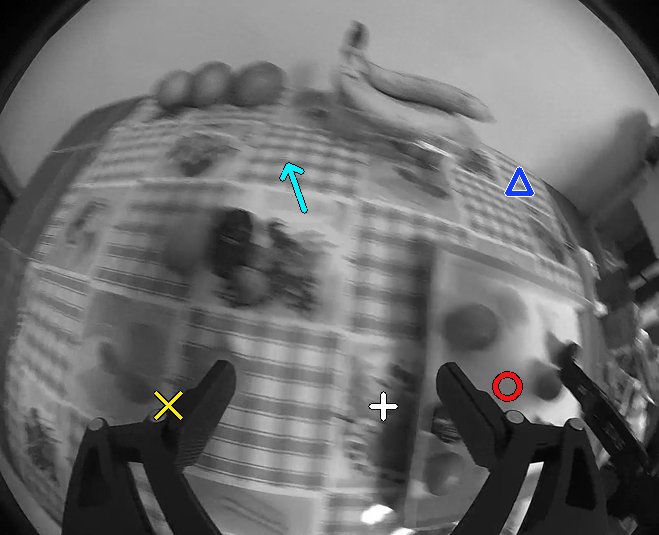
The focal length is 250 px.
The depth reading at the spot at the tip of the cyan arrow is 23.2 cm.
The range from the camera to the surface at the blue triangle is 32.3 cm.
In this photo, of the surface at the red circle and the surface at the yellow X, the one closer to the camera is the surface at the yellow X.
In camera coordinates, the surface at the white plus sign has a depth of 17.0 cm.
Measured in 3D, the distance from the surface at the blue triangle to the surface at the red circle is 35.0 cm.
